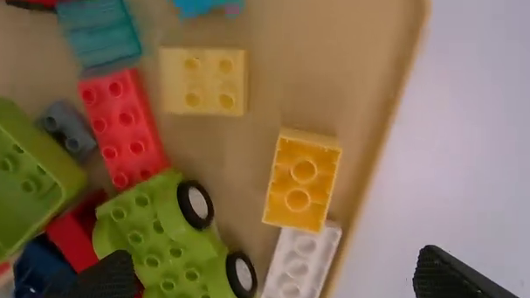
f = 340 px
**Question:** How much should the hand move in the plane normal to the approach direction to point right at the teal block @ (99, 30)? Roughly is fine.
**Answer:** 9 cm to the left, then 5 cm up

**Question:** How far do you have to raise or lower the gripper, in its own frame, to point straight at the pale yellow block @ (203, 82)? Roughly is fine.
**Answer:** 3 cm up

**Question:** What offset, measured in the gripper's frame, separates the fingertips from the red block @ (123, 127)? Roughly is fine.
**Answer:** 8 cm to the left, then 0 cm up, then 10 cm forward

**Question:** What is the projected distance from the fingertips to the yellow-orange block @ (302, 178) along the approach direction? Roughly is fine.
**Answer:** 8 cm

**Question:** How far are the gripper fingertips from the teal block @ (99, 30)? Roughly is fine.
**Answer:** 14 cm

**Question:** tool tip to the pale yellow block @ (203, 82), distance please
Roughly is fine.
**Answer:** 10 cm

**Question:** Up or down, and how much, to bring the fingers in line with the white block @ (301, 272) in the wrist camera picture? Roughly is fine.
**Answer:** 8 cm down

